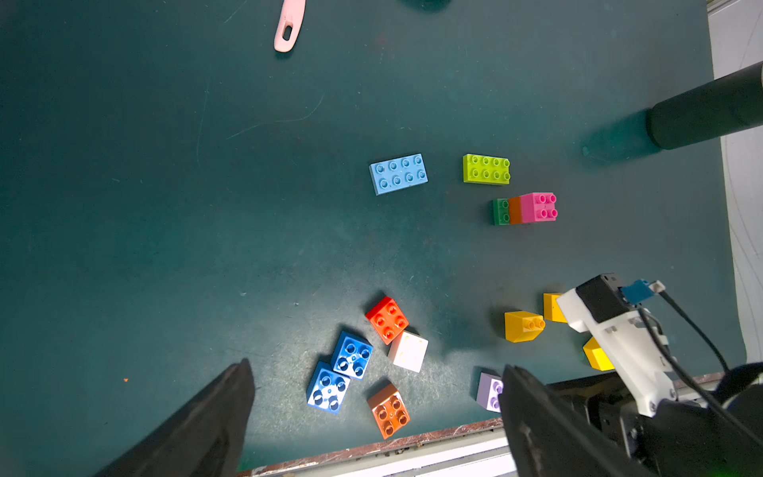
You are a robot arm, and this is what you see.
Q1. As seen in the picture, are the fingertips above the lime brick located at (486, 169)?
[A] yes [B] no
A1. B

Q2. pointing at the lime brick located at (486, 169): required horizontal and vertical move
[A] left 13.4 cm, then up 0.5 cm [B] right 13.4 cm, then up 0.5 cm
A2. B

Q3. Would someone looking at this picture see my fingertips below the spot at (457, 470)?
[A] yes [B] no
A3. B

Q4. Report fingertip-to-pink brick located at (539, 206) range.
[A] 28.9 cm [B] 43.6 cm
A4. A

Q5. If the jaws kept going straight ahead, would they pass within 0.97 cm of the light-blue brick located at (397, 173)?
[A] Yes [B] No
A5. B

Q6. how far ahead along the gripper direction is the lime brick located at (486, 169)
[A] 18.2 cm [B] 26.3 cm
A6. B

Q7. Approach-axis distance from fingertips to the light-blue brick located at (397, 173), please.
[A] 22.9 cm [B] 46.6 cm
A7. A

